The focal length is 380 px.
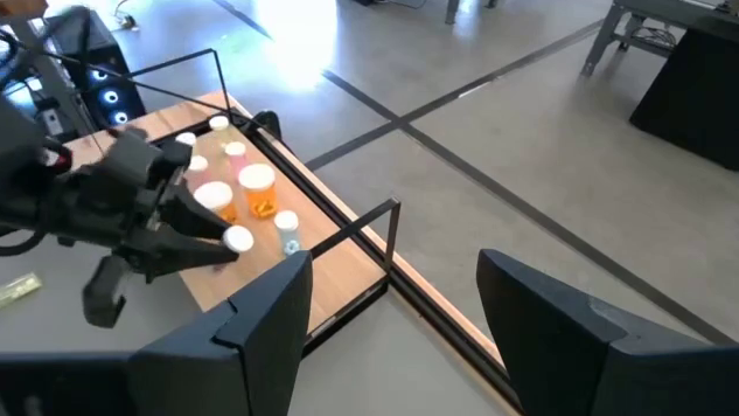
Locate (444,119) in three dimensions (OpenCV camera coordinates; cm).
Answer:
(43.2, -50.9, 220.6)

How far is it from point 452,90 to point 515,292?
251.0 centimetres

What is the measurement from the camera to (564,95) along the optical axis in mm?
2424

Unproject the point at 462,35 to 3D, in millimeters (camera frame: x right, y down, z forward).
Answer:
(731, -1347, 2975)

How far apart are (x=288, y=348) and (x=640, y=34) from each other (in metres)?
3.571

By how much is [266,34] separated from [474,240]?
7.542 ft

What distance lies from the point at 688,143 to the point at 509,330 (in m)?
2.570

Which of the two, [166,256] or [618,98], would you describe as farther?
[618,98]

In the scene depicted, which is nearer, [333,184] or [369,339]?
[369,339]

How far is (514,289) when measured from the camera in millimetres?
89

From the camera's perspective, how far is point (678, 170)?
1.960 meters

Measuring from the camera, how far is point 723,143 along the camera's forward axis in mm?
1892

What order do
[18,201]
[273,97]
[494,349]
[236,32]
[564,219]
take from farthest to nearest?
[236,32] → [273,97] → [564,219] → [494,349] → [18,201]

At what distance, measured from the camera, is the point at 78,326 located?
459 mm

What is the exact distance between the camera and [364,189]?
70.86 inches

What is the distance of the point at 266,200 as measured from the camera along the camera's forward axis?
51.0 cm

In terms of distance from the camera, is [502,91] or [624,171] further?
[502,91]

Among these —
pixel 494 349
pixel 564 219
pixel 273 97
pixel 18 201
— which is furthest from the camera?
pixel 273 97

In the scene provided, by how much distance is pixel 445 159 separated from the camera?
77.52 inches

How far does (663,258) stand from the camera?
1580 mm

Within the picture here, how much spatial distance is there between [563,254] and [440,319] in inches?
52.45

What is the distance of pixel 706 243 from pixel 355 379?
1.911 meters

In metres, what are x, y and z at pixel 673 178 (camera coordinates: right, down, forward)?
(1.542, -0.151, 1.918)
